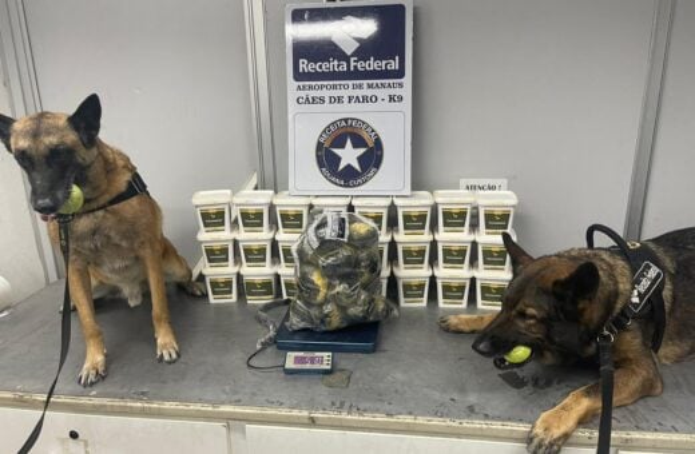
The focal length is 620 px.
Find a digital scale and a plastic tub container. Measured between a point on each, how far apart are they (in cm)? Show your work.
Digital scale: pixel (329, 339), depth: about 168.0 cm
Plastic tub container: pixel (414, 212), depth: about 184.9 cm
Offset in the image plane: about 42.7 cm
Depth offset = 184.9 - 168.0 = 16.9 cm
Distance = sqrt(offset in the image plane^2 + depth offset^2) = sqrt(42.7^2 + 16.9^2) = 45.9 cm
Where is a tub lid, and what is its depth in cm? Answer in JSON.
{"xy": [455, 196], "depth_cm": 183.3}
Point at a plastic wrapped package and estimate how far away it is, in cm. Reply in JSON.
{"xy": [338, 274], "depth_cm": 167.3}
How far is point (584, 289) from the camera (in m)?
1.368
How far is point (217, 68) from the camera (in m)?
1.994
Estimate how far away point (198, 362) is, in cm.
164.8
